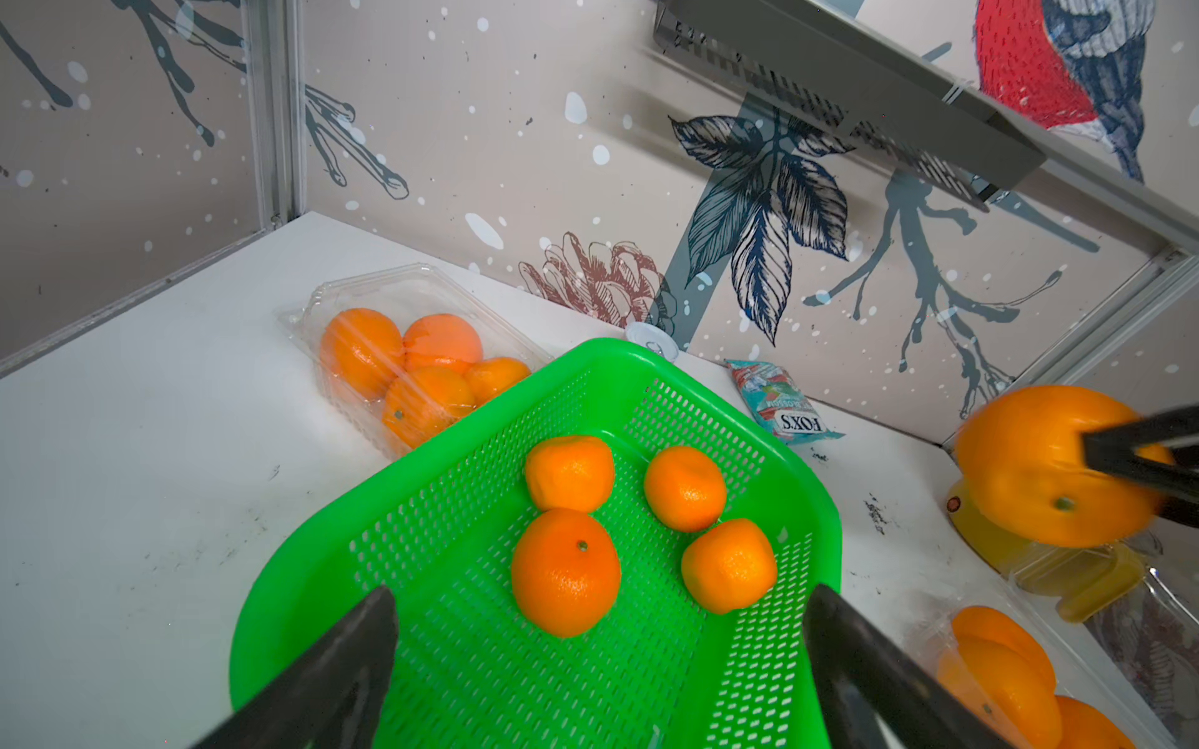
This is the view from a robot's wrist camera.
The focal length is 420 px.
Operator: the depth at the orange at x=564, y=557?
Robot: about 27.5 centimetres
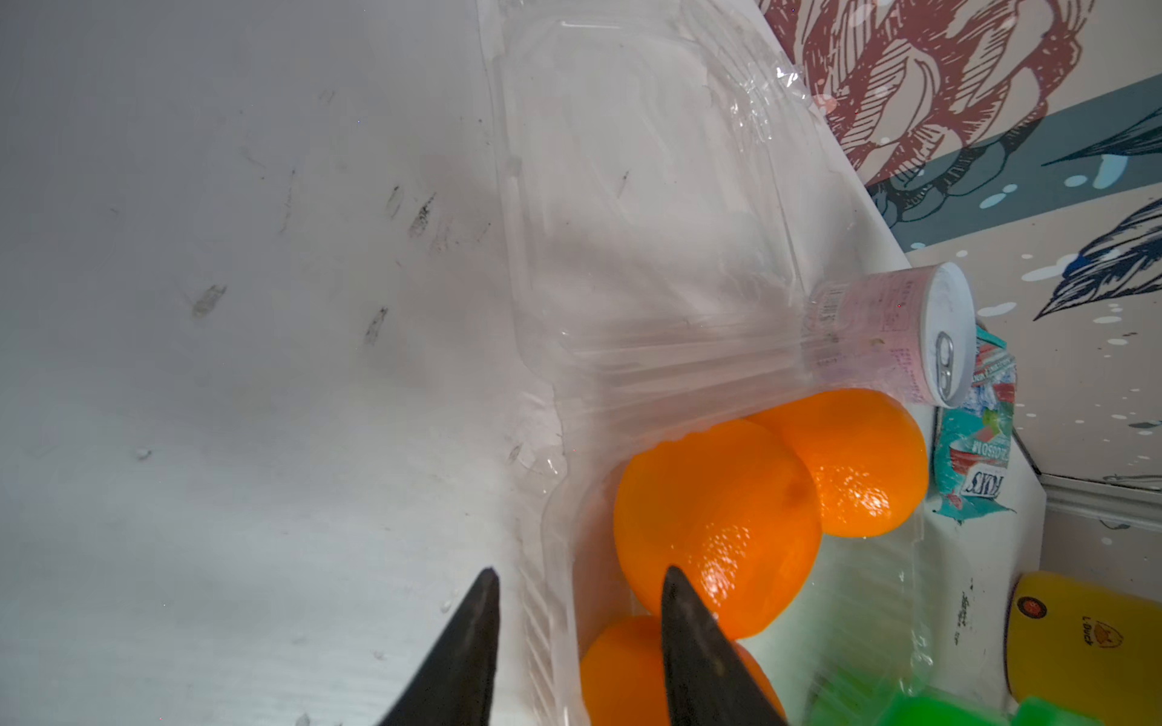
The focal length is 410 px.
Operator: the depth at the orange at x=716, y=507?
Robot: about 12.6 centimetres
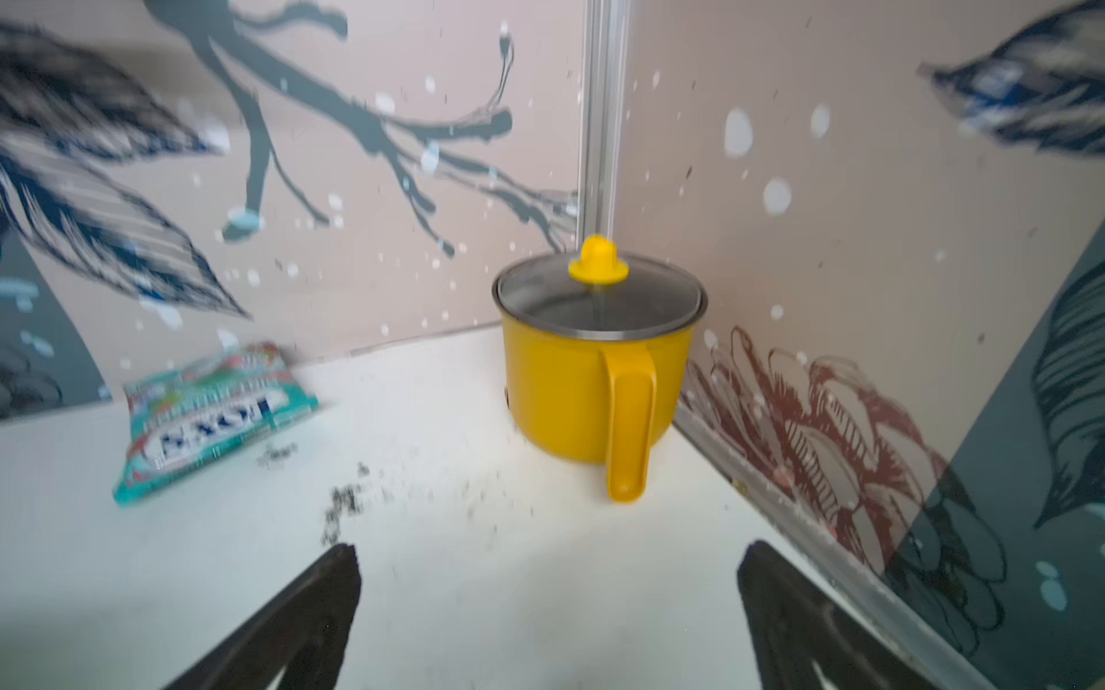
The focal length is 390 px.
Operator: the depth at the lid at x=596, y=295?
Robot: about 28.7 centimetres
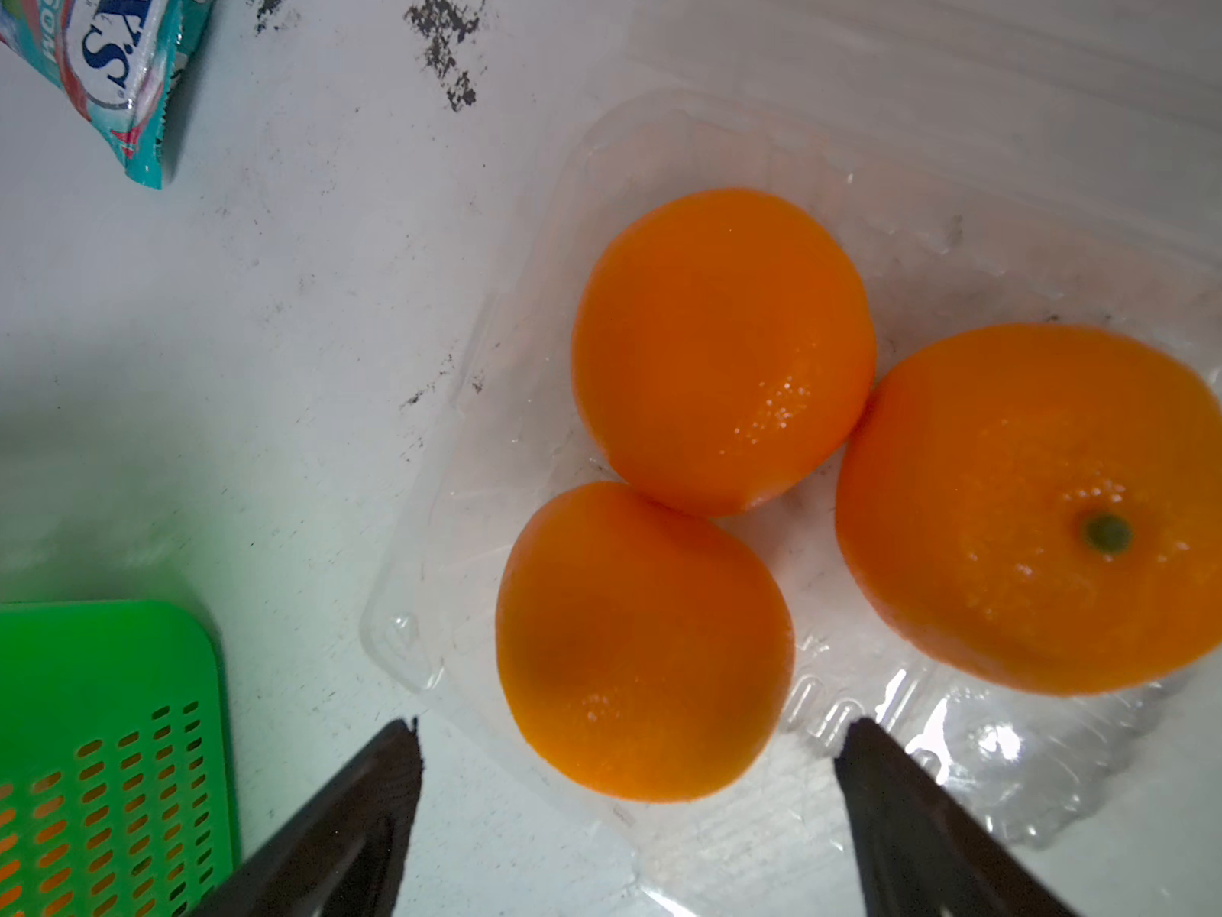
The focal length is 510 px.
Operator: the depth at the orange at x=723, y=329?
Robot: about 11.0 centimetres
